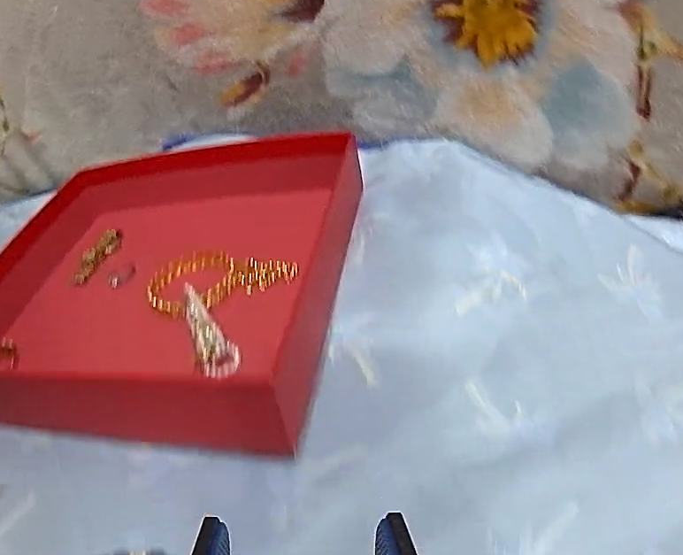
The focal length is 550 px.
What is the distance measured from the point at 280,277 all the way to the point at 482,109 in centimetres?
18.5

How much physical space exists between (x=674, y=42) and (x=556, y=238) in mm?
160

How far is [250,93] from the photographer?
42.1 centimetres

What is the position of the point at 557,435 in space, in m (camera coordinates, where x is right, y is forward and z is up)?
(0.100, 0.230, -0.068)

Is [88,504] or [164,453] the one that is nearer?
[88,504]

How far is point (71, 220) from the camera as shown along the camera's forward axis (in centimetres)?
42.3

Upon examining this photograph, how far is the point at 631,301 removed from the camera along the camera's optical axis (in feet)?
0.91

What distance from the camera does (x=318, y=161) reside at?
1.330 feet

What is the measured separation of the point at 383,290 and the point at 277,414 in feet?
0.41

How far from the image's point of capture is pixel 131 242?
41.0 cm

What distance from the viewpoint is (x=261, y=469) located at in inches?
9.25

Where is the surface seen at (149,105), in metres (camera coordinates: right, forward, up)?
(-0.167, 0.461, 0.162)

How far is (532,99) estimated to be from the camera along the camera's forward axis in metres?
0.35

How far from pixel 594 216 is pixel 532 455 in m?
0.18

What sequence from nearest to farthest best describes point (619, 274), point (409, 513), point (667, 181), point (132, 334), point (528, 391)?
1. point (409, 513)
2. point (528, 391)
3. point (619, 274)
4. point (132, 334)
5. point (667, 181)

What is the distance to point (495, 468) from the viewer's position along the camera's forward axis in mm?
221

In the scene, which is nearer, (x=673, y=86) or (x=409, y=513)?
(x=409, y=513)

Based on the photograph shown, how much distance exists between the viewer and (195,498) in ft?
0.73

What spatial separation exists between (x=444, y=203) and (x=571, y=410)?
16.2 cm

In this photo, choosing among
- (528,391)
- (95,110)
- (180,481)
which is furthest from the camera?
(95,110)

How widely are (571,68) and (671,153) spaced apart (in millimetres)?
93

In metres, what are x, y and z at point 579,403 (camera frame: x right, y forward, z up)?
(0.116, 0.242, -0.056)

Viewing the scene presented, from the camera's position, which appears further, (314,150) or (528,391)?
(314,150)
